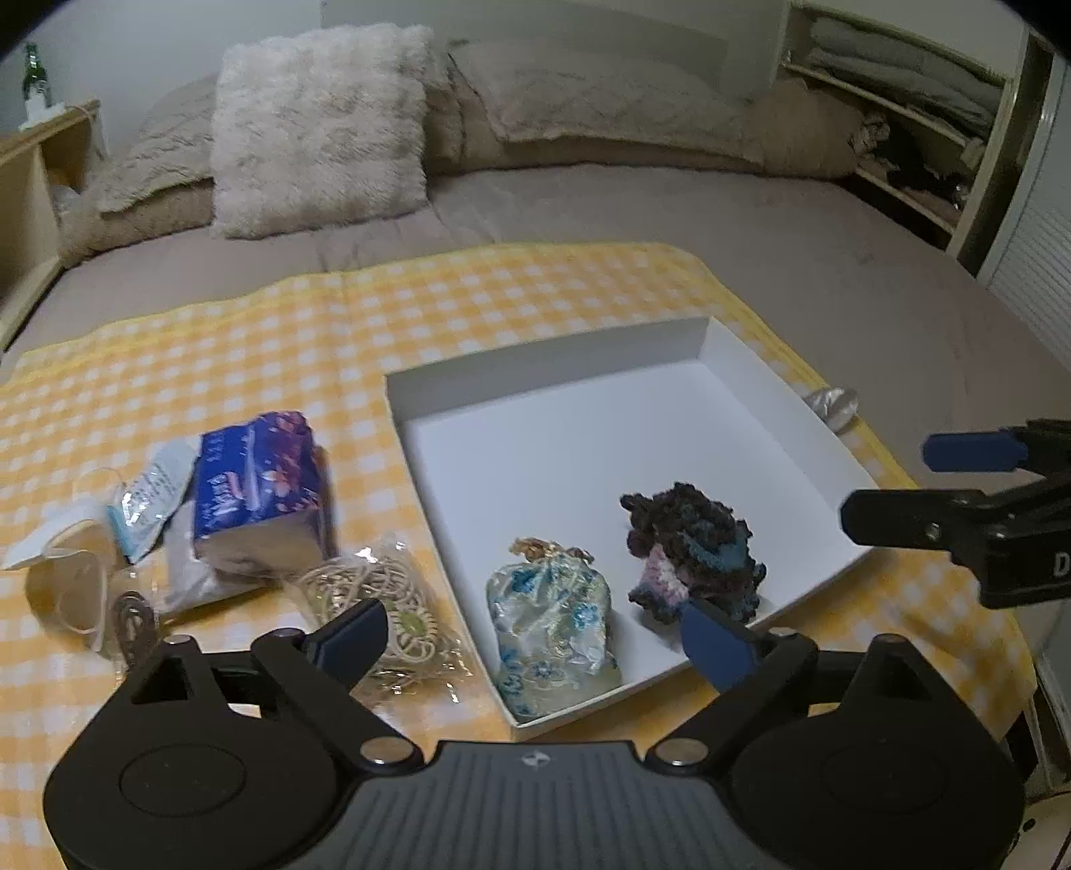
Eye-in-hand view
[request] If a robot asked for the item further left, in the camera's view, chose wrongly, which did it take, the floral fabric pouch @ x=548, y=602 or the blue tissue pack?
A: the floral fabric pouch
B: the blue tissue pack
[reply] A
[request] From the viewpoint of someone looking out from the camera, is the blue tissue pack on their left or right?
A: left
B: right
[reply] A
